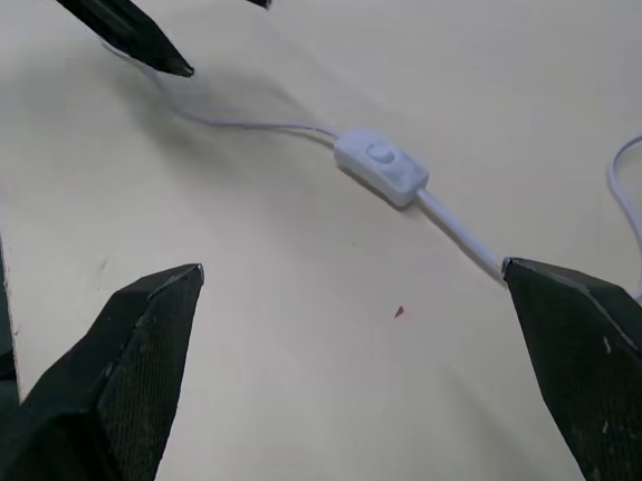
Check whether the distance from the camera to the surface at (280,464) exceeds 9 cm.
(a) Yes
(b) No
a
